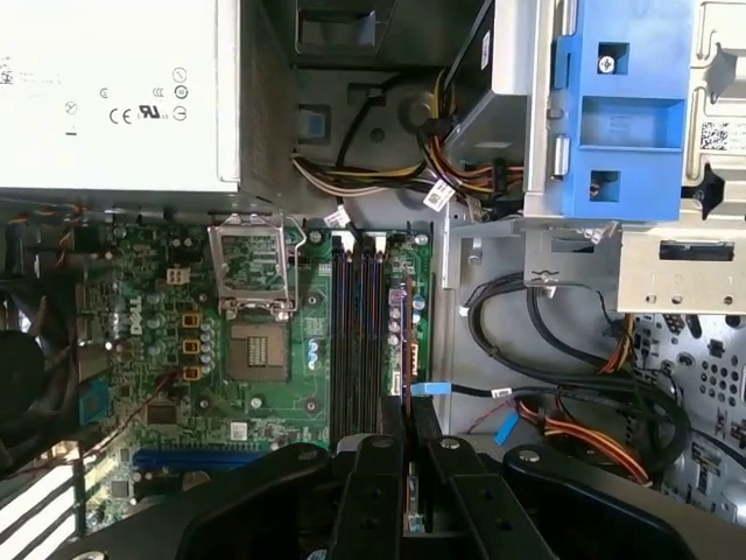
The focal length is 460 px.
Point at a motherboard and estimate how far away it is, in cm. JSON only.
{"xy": [218, 382], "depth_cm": 31.9}
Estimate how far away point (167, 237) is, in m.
0.31
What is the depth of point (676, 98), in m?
0.16
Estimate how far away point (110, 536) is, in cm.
7.8
